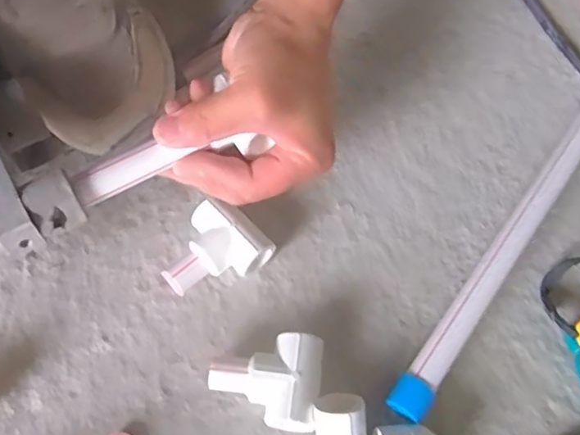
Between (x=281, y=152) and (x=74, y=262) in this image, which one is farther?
(x=74, y=262)

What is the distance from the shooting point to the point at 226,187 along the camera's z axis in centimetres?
38.0

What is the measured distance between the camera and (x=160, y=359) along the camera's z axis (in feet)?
1.30

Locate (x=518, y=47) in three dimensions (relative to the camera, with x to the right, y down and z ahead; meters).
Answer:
(0.191, -0.142, 0.519)

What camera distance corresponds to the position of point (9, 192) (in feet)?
1.13

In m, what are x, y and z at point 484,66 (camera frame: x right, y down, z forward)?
(0.161, -0.125, 0.512)

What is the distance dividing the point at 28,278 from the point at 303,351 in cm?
19.5

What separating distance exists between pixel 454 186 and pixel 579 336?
0.449ft

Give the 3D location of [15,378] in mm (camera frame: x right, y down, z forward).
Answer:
(-171, 100, 391)

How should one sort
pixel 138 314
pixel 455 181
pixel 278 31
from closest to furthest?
pixel 278 31
pixel 138 314
pixel 455 181

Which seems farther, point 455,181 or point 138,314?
point 455,181

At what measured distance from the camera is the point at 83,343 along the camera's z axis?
40.1 centimetres

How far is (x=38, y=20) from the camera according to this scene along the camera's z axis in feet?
1.41

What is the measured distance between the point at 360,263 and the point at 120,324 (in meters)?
0.16

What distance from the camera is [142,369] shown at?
1.297 ft

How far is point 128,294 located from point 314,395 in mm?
143

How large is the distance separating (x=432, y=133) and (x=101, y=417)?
1.011 ft

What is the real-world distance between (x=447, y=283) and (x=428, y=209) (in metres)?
0.06

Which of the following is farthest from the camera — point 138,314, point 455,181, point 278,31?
point 455,181

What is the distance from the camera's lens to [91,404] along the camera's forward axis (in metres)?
0.39

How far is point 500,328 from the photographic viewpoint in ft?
1.34

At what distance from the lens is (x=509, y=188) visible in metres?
0.46
